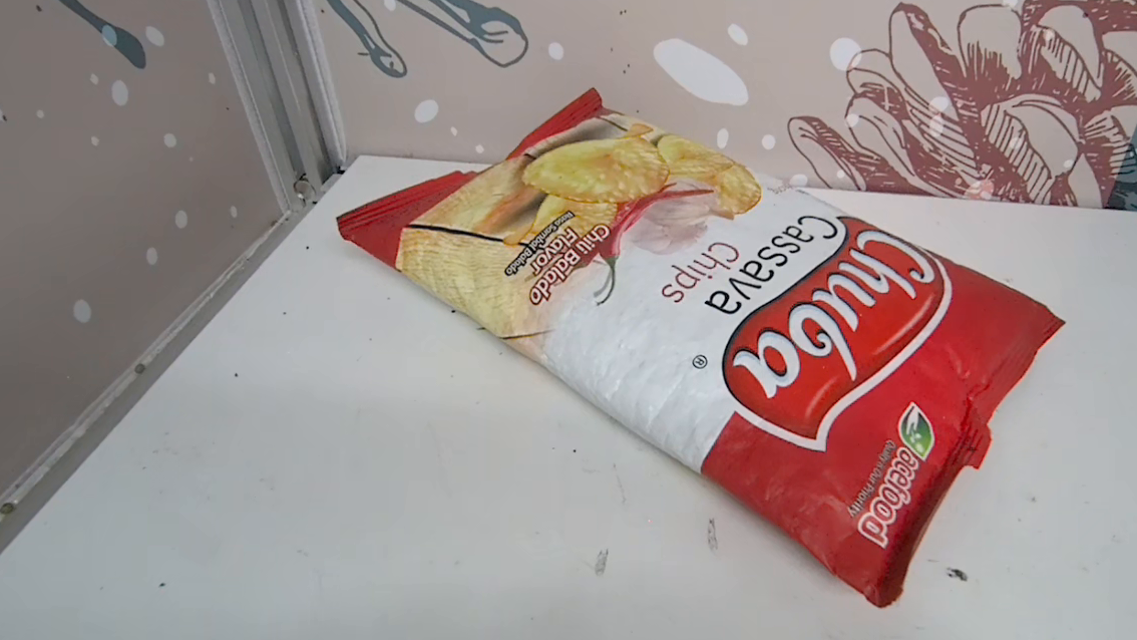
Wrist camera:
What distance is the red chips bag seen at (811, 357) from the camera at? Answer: About 24.9 cm
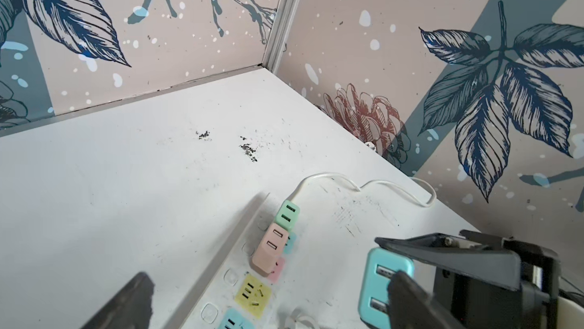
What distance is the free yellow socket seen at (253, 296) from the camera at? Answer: About 31.3 cm
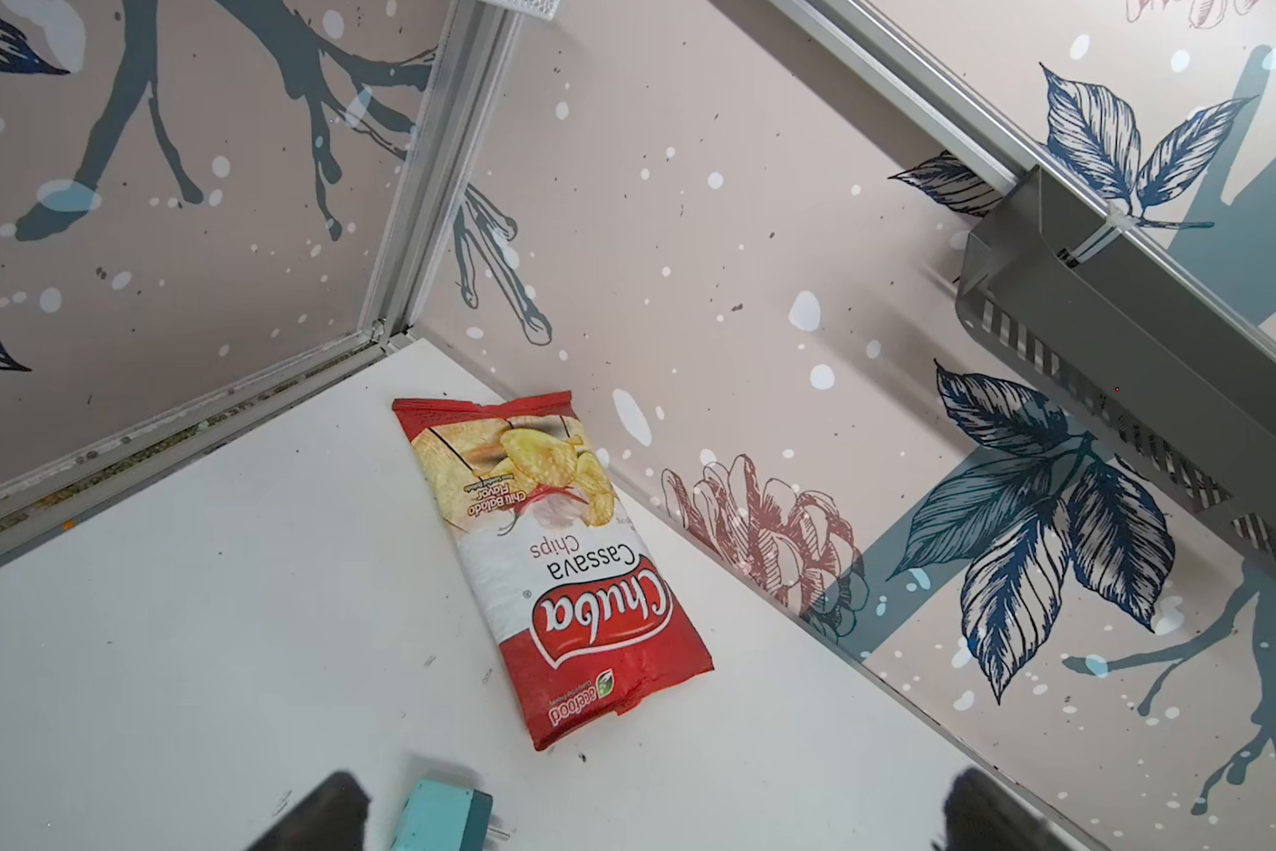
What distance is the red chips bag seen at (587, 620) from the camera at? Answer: About 43.7 cm
